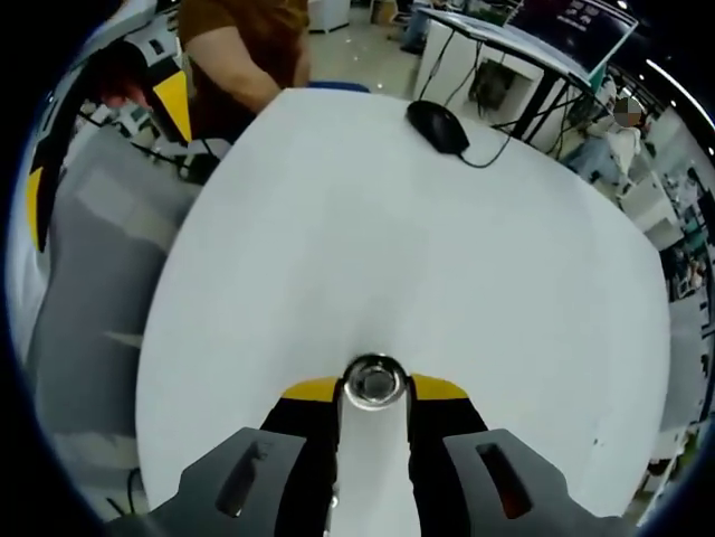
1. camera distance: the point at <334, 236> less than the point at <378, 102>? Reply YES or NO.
YES
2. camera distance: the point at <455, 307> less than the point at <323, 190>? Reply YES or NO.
YES
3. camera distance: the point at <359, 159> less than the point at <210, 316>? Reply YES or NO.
NO
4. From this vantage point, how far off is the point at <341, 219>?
22.3 centimetres
